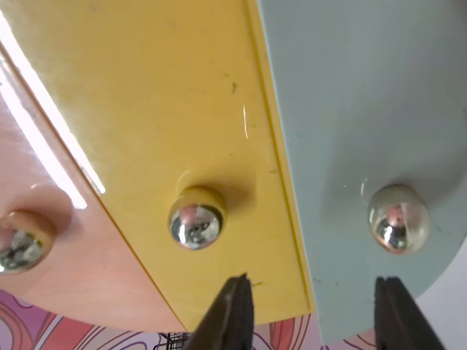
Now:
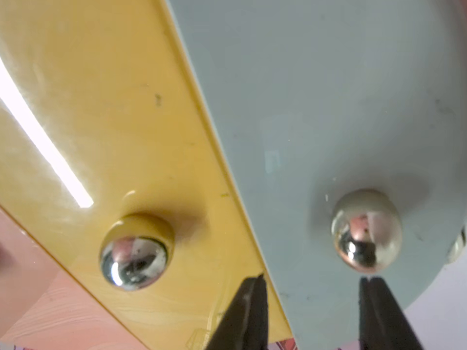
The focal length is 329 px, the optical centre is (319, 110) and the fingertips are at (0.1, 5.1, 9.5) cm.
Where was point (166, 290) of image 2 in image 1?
[213, 255]
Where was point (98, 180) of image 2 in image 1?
[170, 156]
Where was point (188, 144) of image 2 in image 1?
[251, 126]
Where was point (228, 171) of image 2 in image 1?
[283, 152]
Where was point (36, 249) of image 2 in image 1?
[104, 217]
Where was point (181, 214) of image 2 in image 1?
[234, 187]
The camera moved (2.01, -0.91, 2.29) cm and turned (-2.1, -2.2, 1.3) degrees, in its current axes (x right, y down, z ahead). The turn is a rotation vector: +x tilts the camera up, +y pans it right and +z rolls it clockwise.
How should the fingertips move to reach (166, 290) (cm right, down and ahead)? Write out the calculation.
Same point in image 1: (213, 255)
Lens distortion: small
Corrected for the turn = (213, 255) rotated by (2.1, 2.2, -1.3) degrees = (231, 241)
Disparity in x = 231 − 166 = 65 px
Pixels from centre = 231 − 319 = -88 px
Depth = (focal length × move right − pixels from centre × move ahead) ÷ disparity = (329 × 2.01 − (-88) × 2.29) ÷ 65 = (661.29 − (-201.52)) ÷ 65 = 862.81 ÷ 65 = 13.3 cm
Right of the camera ≈ -6.2 cm
Down from the camera ≈ 6.8 cm
Offset = (right, down, depth) − fingertips = (-6.2, 6.8, 13.3) − (0.1, 5.1, 9.5) = (-6.3, 1.7, 3.8) cm
Between the fingers? no
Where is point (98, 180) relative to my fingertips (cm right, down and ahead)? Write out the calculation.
Same point in image 1: (170, 156)
Lens distortion: small
Corrected for the turn = (170, 156) rotated by (2.1, 2.2, -1.3) degrees = (187, 146)
Disparity in x = 187 − 98 = 89 px
Pixels from centre = 187 − 319 = -132 px
Depth = (focal length × move right − pixels from centre × move ahead) ÷ disparity = (329 × 2.01 − (-132) × 2.29) ÷ 89 = (661.29 − (-302.28)) ÷ 89 = 963.57 ÷ 89 = 10.8 cm
Right of the camera = (x − centre x) × depth ÷ focal length = (98 − 319) × 10.8 ÷ 329 = -7.3 cm
Down from the camera = (y − centre y) × depth ÷ focal length = (180 − 110) × 10.8 ÷ 329 = 2.3 cm
Offset = (right, down, depth) − fingertips = (-7.3, 2.3, 10.8) − (0.1, 5.1, 9.5) = (-7.4, -2.8, 1.3) cm
Between the fingers? no
